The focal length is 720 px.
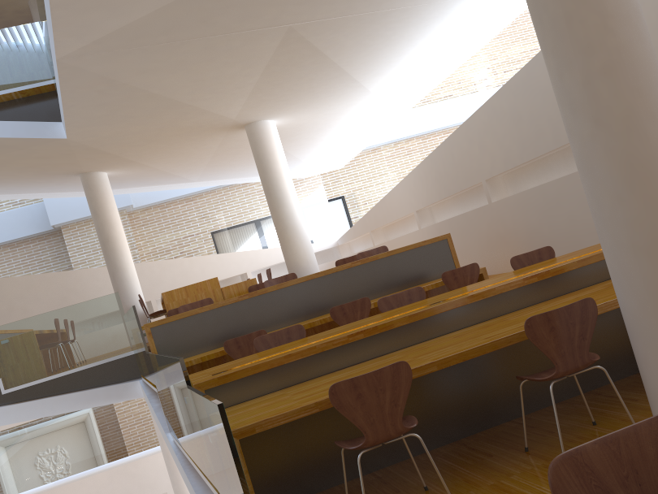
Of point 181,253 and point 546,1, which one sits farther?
point 181,253

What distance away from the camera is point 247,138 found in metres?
10.9

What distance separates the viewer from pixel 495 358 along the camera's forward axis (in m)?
4.30

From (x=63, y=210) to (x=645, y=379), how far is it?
12.2m

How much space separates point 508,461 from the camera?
356 cm

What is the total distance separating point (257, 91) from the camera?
8470 millimetres

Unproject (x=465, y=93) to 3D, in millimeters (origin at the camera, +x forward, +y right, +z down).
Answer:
(8136, 1519, -1718)

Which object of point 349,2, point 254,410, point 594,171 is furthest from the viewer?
point 349,2

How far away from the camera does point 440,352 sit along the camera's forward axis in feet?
12.0

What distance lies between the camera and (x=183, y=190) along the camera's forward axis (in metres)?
14.1

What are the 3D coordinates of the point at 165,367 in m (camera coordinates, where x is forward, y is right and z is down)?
(4.97, -1.14, 0.84)

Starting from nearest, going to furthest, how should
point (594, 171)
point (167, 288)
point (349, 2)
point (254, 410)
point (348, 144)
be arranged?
point (594, 171)
point (254, 410)
point (349, 2)
point (348, 144)
point (167, 288)

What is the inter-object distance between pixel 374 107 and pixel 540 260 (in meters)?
5.24

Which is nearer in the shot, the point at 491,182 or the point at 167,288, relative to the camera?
the point at 491,182

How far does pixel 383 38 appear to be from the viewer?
746cm

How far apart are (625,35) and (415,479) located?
2.31 meters

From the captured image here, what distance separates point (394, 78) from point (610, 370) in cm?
550

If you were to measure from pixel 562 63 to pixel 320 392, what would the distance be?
1856mm

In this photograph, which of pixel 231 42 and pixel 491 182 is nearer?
pixel 231 42

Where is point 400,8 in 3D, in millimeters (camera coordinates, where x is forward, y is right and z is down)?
(6719, 653, -2194)

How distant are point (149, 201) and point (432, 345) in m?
10.8

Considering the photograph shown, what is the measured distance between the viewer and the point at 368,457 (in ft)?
13.3

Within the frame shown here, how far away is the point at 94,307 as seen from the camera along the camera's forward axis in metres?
8.96
